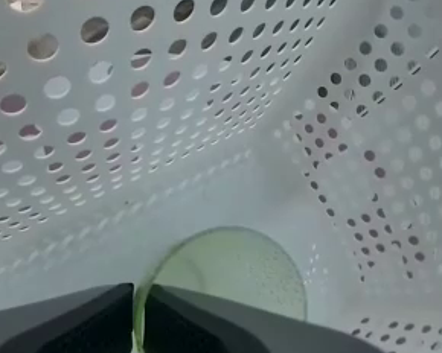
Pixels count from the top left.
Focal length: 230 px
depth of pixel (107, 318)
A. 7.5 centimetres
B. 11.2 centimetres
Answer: A
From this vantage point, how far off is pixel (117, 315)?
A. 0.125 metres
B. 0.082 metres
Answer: B
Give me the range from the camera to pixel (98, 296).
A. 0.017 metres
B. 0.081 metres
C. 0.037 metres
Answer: B
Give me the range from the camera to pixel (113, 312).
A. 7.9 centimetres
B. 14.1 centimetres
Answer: A
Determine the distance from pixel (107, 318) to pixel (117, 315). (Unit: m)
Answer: 0.008 metres
